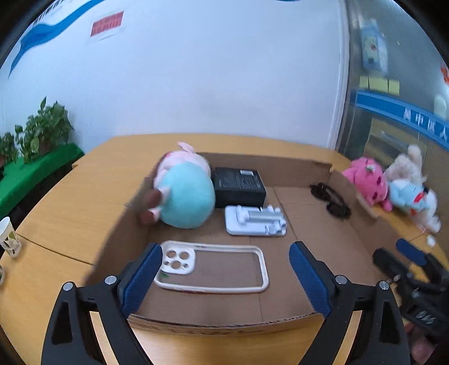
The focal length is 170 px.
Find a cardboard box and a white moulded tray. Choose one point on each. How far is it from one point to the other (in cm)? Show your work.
Cardboard box: at (281, 168), depth ≈ 42.3 cm
White moulded tray: at (255, 223), depth ≈ 29.5 cm
Offset in the image plane ≈ 14.7 cm
Depth offset = 42.3 - 29.5 = 12.8 cm
Distance = √(offset in the image plane² + depth offset²) = √(14.7² + 12.8²) = 19.5 cm
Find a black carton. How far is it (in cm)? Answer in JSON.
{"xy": [238, 187], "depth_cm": 33.4}
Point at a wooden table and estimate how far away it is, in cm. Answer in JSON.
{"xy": [84, 196], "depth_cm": 34.1}
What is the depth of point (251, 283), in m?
0.213
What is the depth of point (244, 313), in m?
0.176
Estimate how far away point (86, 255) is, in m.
0.211
